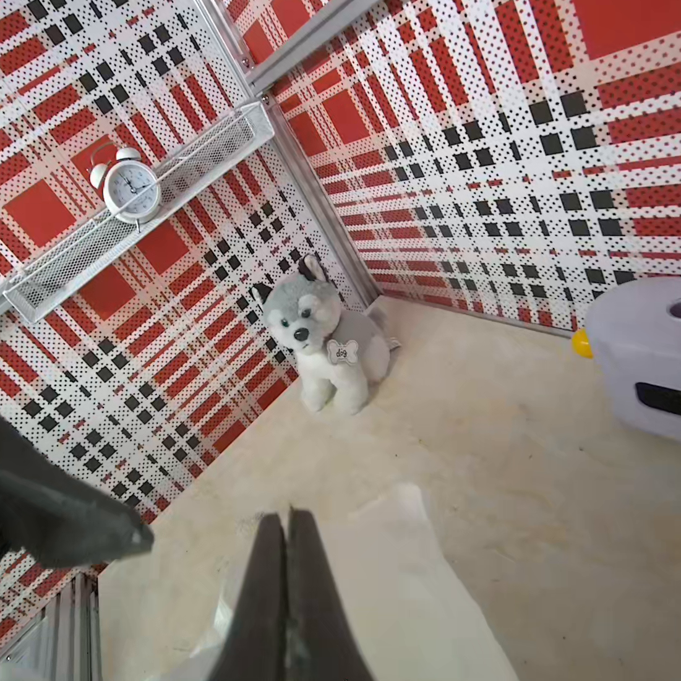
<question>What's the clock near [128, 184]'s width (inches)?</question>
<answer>I'd say 3.1 in.</answer>
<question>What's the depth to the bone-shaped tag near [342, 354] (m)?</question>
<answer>I'd say 0.626 m.</answer>
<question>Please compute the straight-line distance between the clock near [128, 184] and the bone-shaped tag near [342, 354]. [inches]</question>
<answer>Approximately 15.3 in.</answer>
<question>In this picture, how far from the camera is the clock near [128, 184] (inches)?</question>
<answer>Depth: 23.4 in.</answer>
